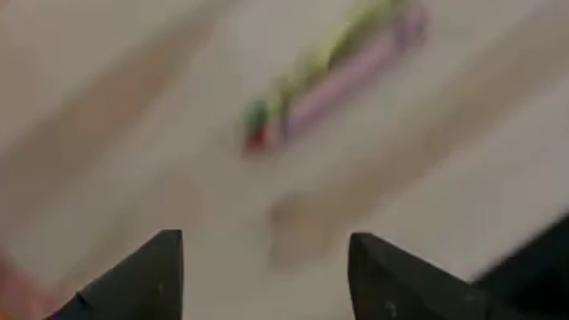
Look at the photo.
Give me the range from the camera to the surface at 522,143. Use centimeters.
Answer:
25.9cm
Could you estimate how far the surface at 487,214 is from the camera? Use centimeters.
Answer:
26.6cm
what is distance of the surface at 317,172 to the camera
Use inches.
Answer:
9.5in
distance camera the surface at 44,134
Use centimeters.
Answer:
20.8cm
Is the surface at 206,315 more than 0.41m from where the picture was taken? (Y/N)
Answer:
N
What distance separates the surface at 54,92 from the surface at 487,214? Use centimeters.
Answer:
20.8cm
